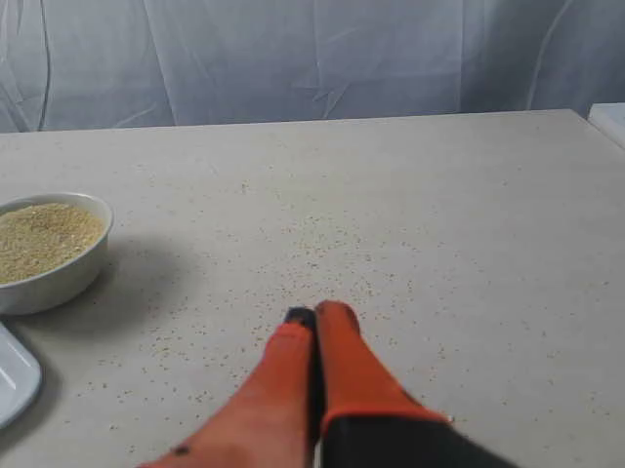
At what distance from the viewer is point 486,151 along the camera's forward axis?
59.0 cm

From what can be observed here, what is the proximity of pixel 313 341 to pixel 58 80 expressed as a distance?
0.845 meters

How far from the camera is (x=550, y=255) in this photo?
1.377 ft

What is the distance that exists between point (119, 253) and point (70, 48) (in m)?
0.484

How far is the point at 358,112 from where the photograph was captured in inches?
31.67

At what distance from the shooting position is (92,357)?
34.3cm

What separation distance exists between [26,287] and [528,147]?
54.9 centimetres

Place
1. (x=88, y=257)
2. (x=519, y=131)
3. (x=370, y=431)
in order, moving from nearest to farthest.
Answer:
(x=370, y=431) < (x=88, y=257) < (x=519, y=131)

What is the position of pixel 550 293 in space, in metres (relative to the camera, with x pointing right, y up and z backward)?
(0.188, -0.062, -0.381)

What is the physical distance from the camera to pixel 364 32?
28.95 inches

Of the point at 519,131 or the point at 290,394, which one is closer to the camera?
the point at 290,394

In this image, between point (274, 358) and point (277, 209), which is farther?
point (277, 209)

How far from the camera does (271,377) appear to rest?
3.30 inches

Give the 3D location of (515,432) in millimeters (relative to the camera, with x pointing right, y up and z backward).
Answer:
(120, -128, -286)

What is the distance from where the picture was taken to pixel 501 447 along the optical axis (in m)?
0.279

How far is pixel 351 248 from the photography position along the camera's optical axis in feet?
1.432

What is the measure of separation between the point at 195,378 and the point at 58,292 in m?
0.125

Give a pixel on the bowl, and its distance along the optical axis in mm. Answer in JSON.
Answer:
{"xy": [59, 274], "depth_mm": 348}
